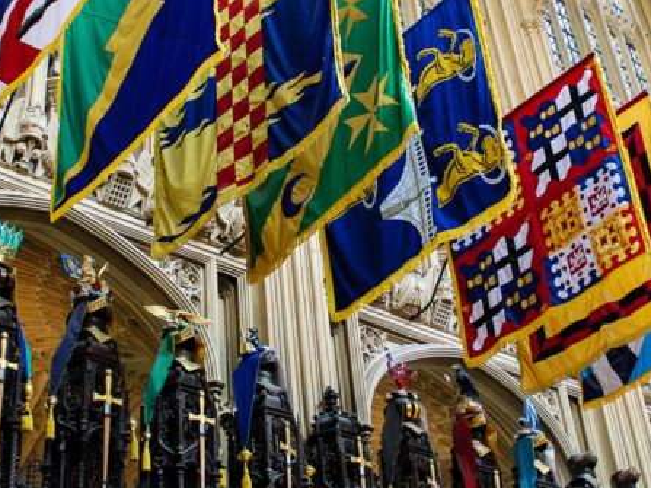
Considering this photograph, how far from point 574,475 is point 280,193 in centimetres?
533

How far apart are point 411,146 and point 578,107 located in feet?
6.41

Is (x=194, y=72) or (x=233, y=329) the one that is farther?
(x=233, y=329)

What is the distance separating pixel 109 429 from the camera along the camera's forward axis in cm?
785

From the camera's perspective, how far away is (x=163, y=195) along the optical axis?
863 centimetres

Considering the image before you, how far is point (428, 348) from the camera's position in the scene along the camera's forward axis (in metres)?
12.5

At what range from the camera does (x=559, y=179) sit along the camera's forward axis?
10.3 m

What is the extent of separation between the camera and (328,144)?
8.61 meters

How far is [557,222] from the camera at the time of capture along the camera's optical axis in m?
10.0

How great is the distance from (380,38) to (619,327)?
10.7 ft

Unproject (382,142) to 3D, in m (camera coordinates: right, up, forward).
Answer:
(0.42, 0.75, 8.23)

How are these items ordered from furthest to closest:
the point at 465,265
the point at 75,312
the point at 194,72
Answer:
the point at 465,265 > the point at 75,312 > the point at 194,72

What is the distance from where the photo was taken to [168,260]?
415 inches

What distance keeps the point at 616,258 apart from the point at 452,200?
5.10 feet

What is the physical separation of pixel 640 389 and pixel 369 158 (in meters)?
7.79

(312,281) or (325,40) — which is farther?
(312,281)

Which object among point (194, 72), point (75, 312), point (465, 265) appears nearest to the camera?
point (194, 72)

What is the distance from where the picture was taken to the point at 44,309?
10.6m

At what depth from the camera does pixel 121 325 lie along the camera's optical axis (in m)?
10.5

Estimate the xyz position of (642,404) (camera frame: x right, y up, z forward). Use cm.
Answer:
(401, -201, 1431)

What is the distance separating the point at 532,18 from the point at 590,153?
835cm

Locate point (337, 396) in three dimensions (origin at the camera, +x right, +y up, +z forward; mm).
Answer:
(103, -1301, 9772)

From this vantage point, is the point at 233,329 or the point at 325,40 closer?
the point at 325,40
